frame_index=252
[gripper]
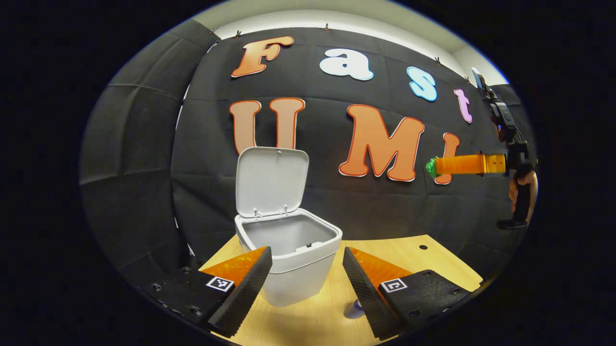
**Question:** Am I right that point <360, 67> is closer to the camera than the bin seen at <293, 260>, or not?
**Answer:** nope

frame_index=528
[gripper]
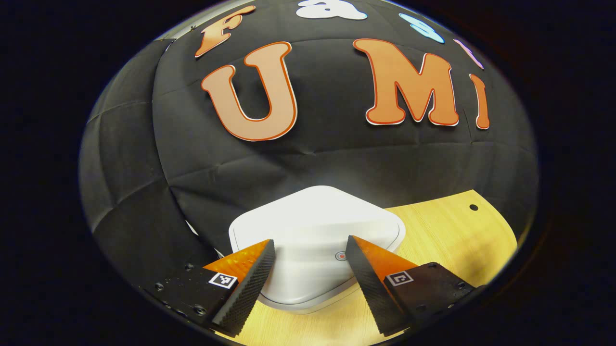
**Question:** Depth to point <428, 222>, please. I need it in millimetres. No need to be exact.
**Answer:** 462 mm

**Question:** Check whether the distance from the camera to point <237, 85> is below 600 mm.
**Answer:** yep

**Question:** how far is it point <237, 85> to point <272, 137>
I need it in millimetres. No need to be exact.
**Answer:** 211 mm

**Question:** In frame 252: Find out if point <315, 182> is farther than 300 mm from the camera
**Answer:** yep

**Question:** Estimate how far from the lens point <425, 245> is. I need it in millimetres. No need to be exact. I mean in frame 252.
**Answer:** 597 mm

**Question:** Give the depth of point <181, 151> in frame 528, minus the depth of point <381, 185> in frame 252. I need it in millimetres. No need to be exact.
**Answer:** -191 mm

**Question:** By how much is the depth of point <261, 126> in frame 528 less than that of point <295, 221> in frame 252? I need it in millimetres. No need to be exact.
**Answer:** 74 mm

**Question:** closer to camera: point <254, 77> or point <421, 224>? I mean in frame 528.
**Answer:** point <254, 77>

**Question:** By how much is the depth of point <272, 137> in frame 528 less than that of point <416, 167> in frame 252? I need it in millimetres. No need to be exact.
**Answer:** 153 mm

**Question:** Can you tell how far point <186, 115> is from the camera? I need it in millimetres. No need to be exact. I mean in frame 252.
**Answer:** 500 mm

